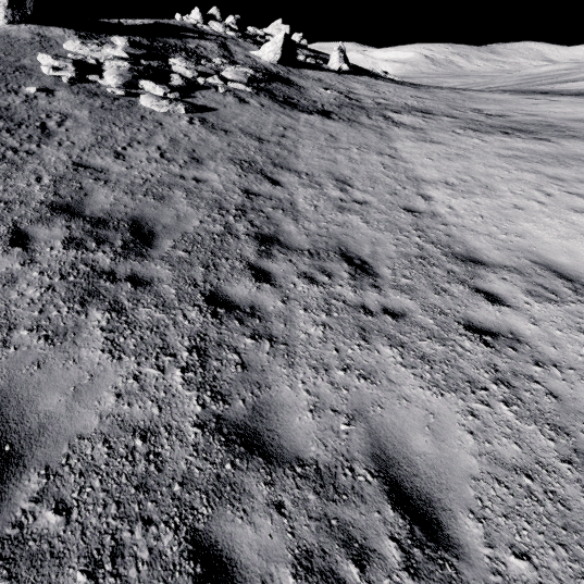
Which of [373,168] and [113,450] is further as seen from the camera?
[373,168]

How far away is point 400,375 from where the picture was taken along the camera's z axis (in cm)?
482

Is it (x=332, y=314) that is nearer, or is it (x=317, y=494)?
(x=317, y=494)

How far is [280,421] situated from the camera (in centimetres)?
414

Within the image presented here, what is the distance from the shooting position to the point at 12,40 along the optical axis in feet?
46.8

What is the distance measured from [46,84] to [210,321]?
1307cm

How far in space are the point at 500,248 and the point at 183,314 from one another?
6764 millimetres

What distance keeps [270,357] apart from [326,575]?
2.36 metres

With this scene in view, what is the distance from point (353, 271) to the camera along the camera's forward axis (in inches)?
259

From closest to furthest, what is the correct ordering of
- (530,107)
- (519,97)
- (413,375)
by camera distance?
(413,375), (530,107), (519,97)

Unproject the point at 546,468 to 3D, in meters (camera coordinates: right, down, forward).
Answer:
(2.81, 1.93, 4.04)

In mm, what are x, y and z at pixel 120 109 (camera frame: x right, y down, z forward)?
(-6019, -6409, 11680)

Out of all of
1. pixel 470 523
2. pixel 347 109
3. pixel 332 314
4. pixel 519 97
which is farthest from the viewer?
pixel 519 97

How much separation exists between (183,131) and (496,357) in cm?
1084

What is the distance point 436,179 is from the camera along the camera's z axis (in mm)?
10362

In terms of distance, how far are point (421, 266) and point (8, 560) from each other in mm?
6801

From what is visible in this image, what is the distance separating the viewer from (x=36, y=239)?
5935 mm

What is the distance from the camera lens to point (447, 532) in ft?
11.4

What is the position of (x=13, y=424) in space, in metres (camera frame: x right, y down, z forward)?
(-2.90, 1.37, 3.66)

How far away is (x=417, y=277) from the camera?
6.60 meters

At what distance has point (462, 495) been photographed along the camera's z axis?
3.73 m

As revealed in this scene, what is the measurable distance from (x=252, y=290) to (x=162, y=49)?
2048cm
